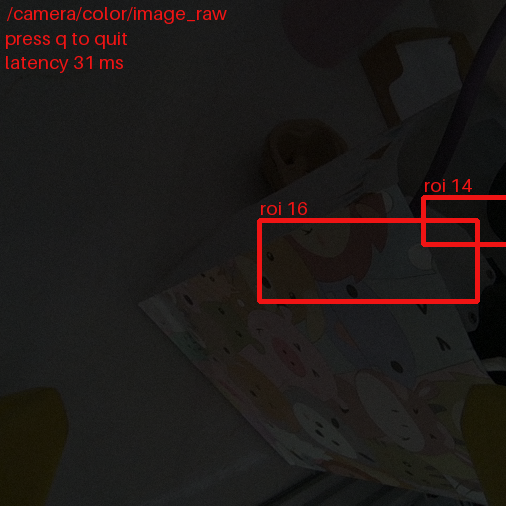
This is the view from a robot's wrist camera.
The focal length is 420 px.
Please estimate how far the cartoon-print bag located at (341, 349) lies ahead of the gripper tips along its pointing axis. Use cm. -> 9.0 centimeters
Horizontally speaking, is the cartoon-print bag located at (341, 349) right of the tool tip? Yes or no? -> yes
